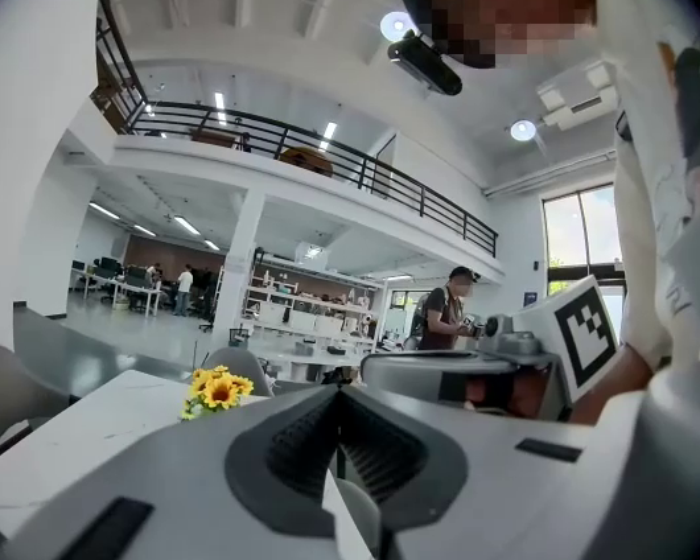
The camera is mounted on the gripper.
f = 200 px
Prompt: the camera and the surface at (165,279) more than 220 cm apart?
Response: yes

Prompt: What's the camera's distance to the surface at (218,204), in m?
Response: approx. 3.141 m

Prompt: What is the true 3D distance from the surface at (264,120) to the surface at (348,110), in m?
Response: approx. 2.619 m

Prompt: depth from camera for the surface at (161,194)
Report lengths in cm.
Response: approx. 279.4 cm

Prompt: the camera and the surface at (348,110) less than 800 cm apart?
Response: yes

